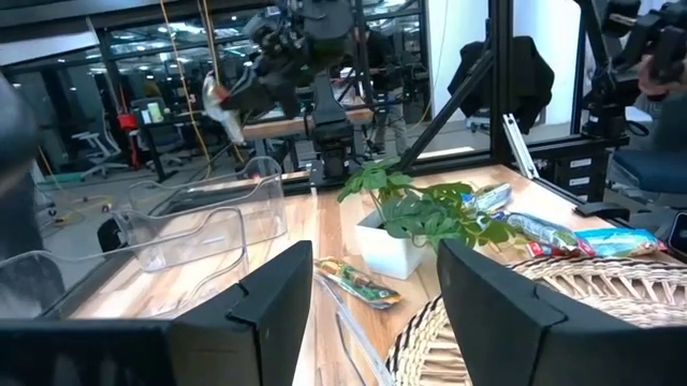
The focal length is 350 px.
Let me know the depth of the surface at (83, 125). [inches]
159.2
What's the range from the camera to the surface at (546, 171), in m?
0.737
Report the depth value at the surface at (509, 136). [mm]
716
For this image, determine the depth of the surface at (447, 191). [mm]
450
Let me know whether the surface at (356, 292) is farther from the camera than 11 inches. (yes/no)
yes
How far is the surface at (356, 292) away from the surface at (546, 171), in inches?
22.1
